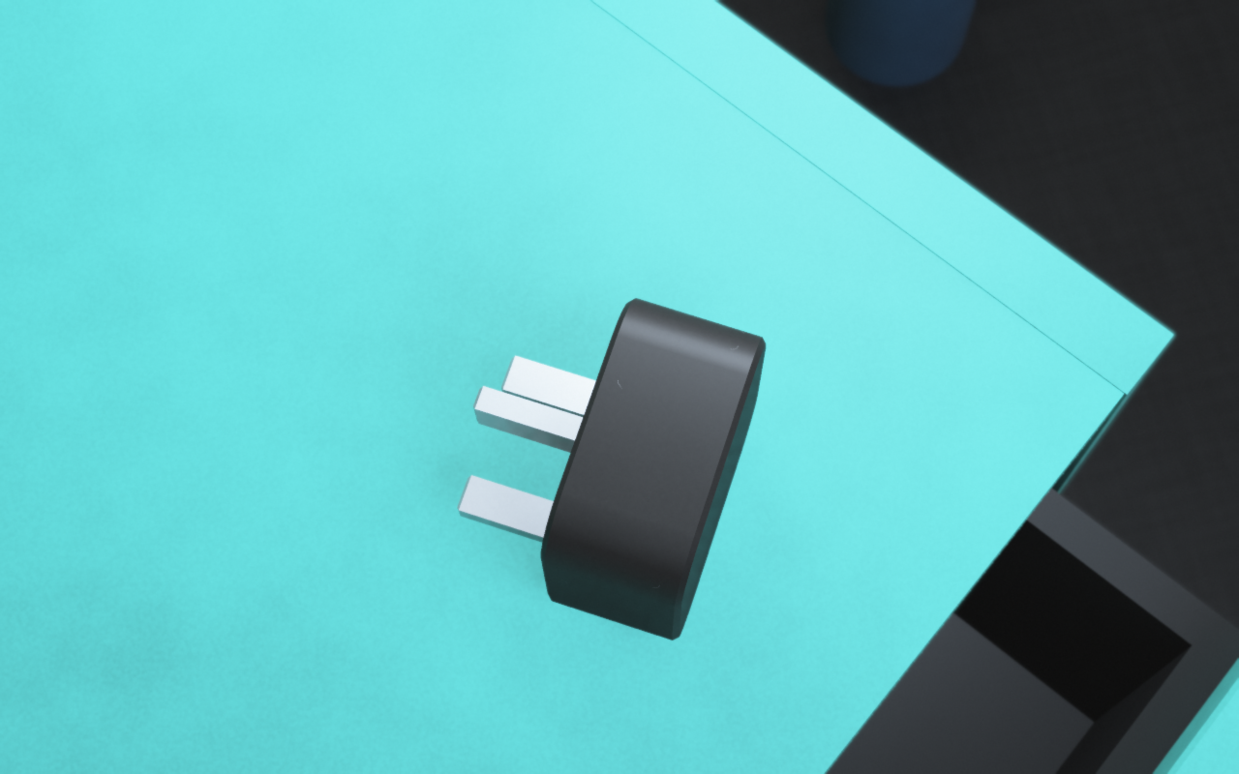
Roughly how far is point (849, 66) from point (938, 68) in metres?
0.046

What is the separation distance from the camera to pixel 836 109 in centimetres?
38.9

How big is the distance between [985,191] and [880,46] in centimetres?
9.3

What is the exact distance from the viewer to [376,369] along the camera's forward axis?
375 millimetres

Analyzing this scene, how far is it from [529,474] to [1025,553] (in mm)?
110

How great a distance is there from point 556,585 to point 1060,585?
127 mm

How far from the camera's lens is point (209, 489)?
0.369m

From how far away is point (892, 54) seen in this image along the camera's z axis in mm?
1092

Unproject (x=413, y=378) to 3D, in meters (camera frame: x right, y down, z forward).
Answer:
(-0.036, -0.001, 0.375)

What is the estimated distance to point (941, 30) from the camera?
1073mm

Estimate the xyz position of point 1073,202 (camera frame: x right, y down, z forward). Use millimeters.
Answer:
(235, -95, 1105)

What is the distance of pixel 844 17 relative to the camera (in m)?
1.090

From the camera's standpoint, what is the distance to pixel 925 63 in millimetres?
1105

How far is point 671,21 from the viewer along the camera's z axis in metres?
0.395

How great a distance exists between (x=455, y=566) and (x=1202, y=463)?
76.5 centimetres

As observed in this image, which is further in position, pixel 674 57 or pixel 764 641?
pixel 674 57

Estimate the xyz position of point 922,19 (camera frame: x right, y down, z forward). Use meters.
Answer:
(0.150, -0.181, 1.056)

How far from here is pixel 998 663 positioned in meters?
0.487

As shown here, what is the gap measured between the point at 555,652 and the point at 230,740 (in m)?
0.056
